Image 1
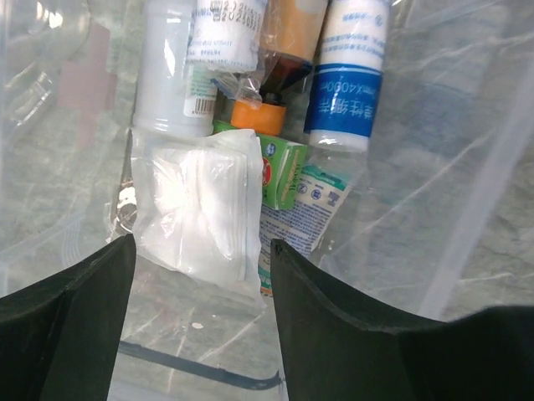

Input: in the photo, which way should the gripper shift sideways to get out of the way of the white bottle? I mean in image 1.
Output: Right
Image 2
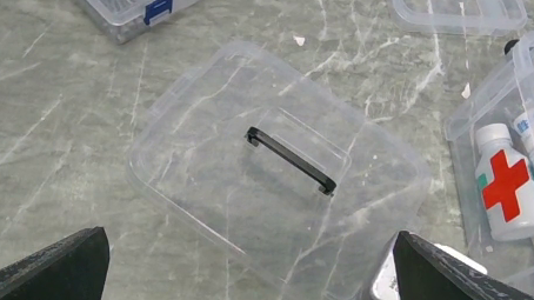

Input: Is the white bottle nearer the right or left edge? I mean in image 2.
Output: Right
